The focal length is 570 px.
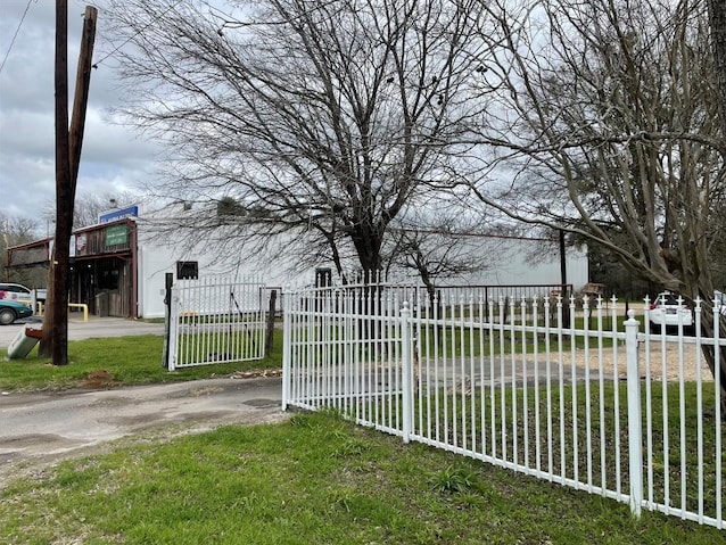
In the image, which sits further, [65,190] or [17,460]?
[65,190]

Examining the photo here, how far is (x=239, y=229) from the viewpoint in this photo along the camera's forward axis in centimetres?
1127

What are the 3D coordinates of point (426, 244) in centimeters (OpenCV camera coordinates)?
(174, -78, 1558)

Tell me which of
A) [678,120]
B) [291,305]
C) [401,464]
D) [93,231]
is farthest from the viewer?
[93,231]

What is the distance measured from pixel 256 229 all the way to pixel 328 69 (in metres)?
3.45

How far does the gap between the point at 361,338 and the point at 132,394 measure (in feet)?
13.0

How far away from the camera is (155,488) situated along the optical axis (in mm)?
4134

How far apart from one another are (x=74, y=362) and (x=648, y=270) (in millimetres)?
9985

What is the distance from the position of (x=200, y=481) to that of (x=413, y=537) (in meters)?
1.73

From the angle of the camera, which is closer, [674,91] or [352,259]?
[674,91]

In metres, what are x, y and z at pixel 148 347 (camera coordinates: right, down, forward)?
(-4.96, 1.74, 13.08)

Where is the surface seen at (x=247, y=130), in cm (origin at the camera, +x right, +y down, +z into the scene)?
(-209, -257, 1022)

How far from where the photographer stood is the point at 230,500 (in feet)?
12.9

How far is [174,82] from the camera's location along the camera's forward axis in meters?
10.2

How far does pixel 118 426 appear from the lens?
249 inches

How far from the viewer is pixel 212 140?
1036 cm

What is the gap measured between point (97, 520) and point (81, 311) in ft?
90.9

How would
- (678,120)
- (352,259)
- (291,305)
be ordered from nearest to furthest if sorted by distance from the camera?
1. (678,120)
2. (291,305)
3. (352,259)

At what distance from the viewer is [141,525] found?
3521 millimetres

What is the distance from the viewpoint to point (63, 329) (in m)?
10.5

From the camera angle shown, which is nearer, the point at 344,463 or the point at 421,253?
the point at 344,463

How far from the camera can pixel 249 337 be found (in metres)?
11.0

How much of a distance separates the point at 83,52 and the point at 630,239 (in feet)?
32.7
